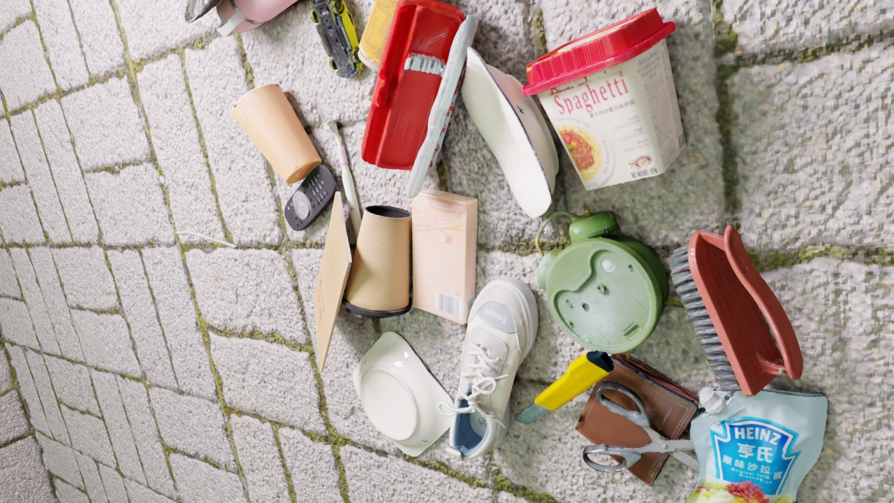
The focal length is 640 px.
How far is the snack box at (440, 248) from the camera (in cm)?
78.5
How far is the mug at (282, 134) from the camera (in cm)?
88.5
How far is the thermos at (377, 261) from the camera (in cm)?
82.1
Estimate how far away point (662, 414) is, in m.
0.66
